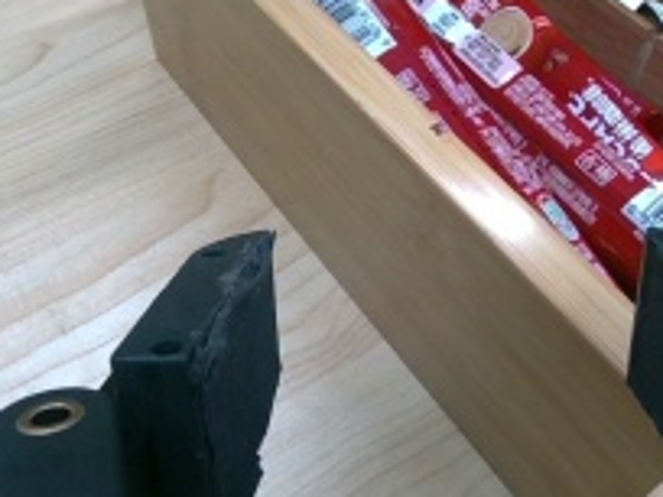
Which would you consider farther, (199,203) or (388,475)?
(199,203)

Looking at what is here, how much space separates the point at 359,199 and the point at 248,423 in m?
0.093

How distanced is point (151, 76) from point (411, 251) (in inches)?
6.09

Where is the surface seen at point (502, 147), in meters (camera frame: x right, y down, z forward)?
(0.041, -0.024, 0.169)

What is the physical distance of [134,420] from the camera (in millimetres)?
77

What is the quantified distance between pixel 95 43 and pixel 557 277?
0.224 m

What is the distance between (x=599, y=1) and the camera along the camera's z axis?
0.183 m

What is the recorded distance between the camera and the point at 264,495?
0.578 feet

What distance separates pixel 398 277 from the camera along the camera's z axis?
176 mm

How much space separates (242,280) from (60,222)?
15.5cm

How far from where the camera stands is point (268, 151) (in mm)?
219

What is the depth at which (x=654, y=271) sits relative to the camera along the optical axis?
9.5cm

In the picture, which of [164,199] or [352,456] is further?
[164,199]

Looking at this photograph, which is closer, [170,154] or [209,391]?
[209,391]

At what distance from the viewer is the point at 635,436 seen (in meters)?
0.118

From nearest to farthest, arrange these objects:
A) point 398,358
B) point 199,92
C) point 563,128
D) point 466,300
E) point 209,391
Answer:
1. point 209,391
2. point 466,300
3. point 563,128
4. point 398,358
5. point 199,92

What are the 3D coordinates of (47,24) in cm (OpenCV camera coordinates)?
(-10.9, -8.6, 29.5)

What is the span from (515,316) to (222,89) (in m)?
0.132

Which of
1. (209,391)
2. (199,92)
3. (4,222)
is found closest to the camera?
(209,391)

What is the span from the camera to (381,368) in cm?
19.7

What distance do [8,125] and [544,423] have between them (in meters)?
0.209

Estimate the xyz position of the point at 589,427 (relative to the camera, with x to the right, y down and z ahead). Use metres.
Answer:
(0.050, 0.034, 0.129)

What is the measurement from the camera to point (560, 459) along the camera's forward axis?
0.144 meters
